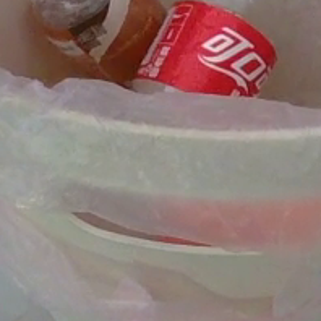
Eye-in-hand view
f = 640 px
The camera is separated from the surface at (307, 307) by 21 centimeters.
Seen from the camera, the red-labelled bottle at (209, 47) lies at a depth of 31 centimeters.
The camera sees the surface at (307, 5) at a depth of 38 centimeters.
